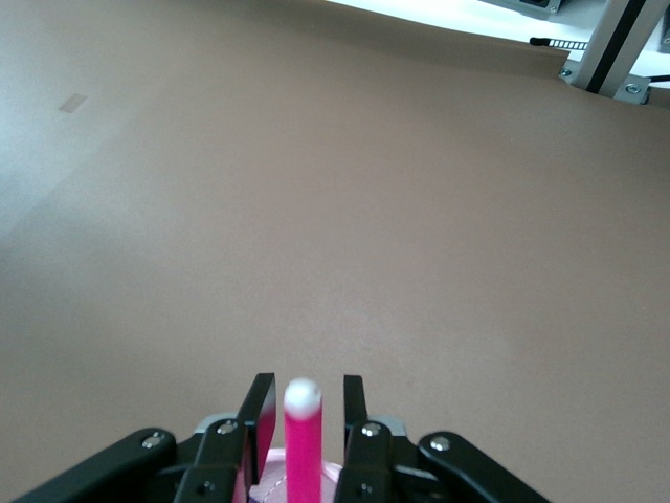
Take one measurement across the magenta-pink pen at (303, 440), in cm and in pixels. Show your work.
Physical size ~ 1.2 cm
Endpoints: (285, 440), (320, 440)
Apparent size = 320 - 285 = 35 px
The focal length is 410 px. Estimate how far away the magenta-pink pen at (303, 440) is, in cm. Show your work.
Depth = focal length * physical size / apparent size = 410 * 1.2 / 35 = 14.1 cm
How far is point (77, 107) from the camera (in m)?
0.49
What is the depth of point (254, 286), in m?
0.34
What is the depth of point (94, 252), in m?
0.38
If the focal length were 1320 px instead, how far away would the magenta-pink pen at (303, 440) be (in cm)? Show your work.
Depth = focal length * physical size / apparent size = 1320 * 1.2 / 35 = 45.3 cm
